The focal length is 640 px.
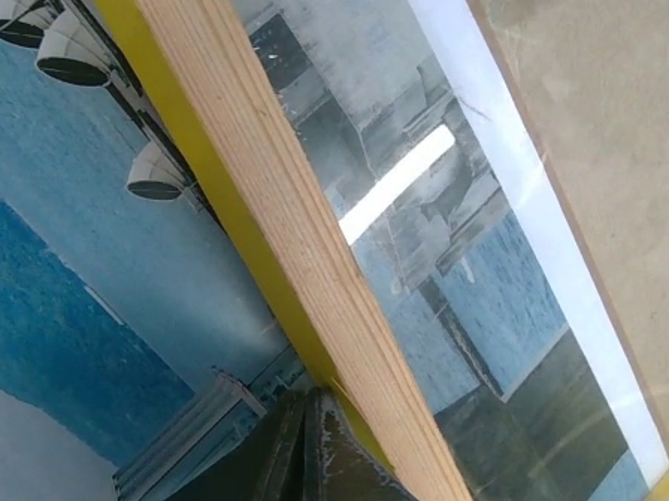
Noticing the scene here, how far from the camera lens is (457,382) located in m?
0.179

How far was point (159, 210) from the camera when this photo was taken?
5.10 inches

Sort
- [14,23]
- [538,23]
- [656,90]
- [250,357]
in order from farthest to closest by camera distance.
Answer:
[656,90]
[538,23]
[250,357]
[14,23]

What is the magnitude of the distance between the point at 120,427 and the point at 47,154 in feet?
0.186

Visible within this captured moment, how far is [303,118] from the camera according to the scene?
142 mm

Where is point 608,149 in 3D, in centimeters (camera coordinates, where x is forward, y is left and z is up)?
(20.1, -8.6, 3.1)

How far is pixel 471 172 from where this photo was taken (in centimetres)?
16.9

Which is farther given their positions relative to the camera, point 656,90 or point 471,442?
point 656,90

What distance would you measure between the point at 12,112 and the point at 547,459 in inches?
7.12

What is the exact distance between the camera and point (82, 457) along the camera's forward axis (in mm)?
129

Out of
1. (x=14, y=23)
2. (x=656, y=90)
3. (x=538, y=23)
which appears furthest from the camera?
(x=656, y=90)

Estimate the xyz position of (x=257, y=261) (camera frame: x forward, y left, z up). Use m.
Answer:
(0.132, 0.016, -0.003)

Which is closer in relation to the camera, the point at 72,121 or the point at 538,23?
the point at 72,121

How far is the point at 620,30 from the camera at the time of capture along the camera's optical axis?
0.194 m

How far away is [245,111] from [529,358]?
4.81 inches

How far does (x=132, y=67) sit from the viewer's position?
4.81 inches

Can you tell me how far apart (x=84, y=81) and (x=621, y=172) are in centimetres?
16.3

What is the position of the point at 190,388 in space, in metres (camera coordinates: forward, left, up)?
(0.139, 0.031, -0.030)

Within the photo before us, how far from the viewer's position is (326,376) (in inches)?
5.54

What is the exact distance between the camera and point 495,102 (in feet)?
0.554

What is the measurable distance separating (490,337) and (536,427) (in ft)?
0.133

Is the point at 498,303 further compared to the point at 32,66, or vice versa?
the point at 498,303

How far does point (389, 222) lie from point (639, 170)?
4.07 inches
